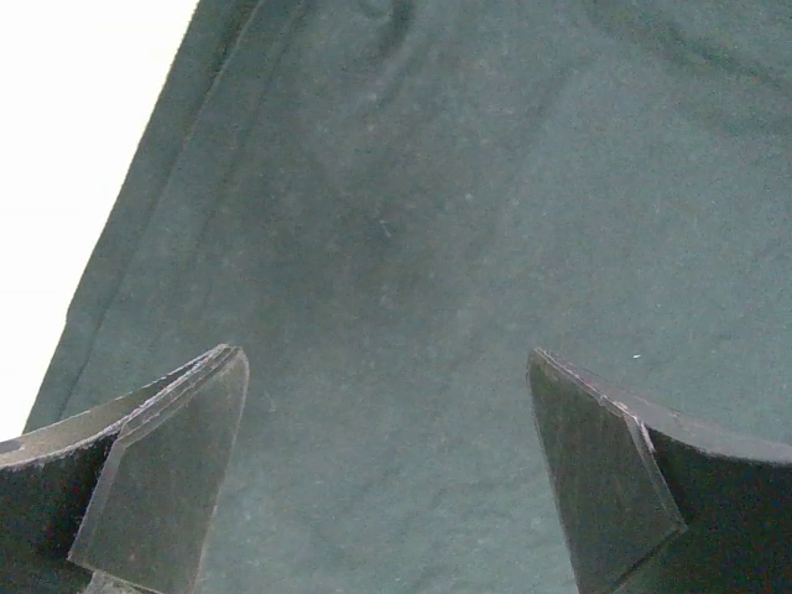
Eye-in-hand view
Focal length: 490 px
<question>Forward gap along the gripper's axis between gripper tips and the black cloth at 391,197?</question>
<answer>3.3 inches</answer>
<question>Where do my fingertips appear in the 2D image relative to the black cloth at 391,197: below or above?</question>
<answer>below</answer>
